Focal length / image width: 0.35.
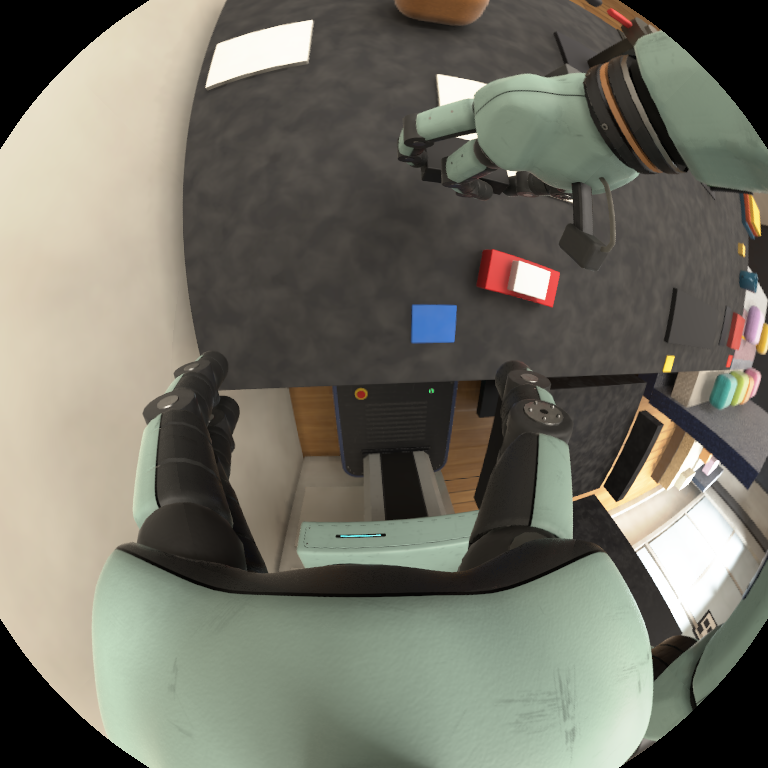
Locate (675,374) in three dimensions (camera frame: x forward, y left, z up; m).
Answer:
(1.177, -2.176, 0.071)

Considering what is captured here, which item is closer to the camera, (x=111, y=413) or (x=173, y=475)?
(x=173, y=475)

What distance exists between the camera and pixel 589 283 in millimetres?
382

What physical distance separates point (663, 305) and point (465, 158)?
0.710m

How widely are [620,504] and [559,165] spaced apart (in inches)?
153.82

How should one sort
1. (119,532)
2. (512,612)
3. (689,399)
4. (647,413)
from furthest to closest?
1. (689,399)
2. (647,413)
3. (119,532)
4. (512,612)

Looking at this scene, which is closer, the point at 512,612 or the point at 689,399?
the point at 512,612

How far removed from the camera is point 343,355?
0.418 metres

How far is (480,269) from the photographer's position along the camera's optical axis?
0.366 meters

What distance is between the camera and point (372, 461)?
1.084 metres

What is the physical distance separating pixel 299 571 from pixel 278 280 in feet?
1.313

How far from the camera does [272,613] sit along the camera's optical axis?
0.021 meters

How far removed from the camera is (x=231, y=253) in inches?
13.13

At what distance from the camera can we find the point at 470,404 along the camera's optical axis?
1.382 metres

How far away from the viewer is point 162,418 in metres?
0.066

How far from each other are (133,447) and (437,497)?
2.962ft

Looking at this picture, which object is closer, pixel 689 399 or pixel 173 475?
pixel 173 475

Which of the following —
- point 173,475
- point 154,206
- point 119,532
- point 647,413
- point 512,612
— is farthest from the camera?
point 647,413

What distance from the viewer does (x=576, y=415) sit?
2.466 feet

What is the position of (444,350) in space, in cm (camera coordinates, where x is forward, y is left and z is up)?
(42.5, -9.7, 5.4)

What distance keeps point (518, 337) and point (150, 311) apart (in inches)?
26.01

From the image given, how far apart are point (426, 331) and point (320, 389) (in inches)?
37.97

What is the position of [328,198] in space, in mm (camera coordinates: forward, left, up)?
(315, 78, 261)
